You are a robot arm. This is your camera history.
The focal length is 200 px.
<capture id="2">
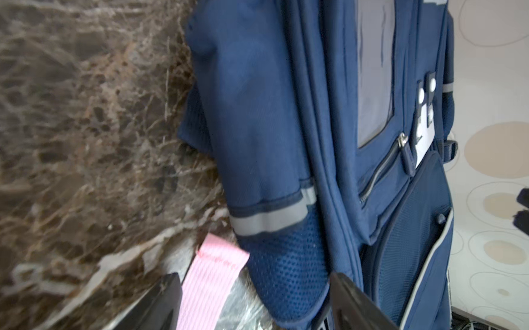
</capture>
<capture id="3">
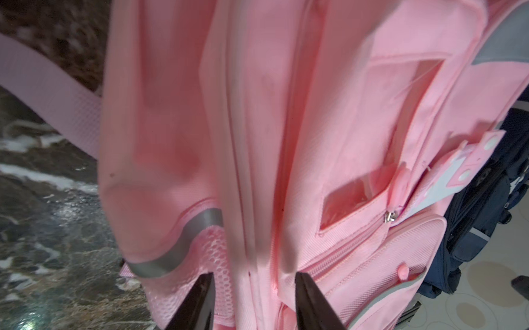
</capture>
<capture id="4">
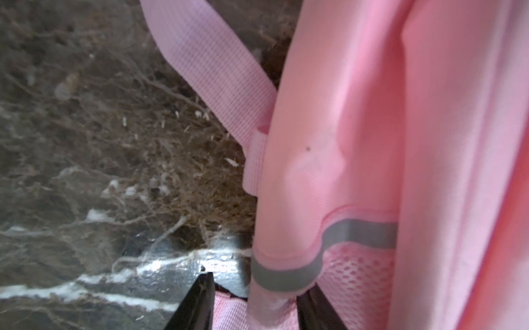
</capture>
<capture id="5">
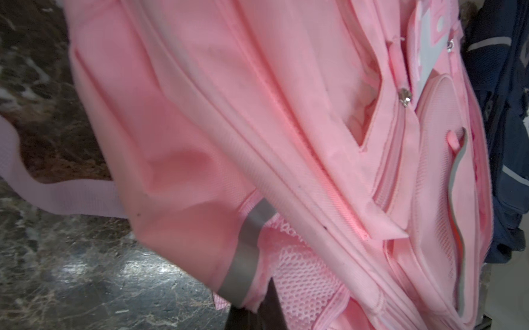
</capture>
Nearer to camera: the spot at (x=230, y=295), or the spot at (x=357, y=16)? The spot at (x=230, y=295).
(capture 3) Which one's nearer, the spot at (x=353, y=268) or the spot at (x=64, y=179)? The spot at (x=64, y=179).
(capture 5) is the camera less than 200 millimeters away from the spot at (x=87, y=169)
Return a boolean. True
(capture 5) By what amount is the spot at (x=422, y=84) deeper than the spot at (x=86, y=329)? Around 76 millimeters.
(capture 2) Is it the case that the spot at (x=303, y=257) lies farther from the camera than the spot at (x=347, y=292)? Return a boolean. True
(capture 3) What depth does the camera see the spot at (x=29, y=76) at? Around 77 millimeters.
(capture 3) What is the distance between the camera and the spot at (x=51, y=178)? Around 94 millimeters.
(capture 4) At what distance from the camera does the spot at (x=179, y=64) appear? Around 81 millimeters.
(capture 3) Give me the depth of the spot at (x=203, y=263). Around 94 millimeters.
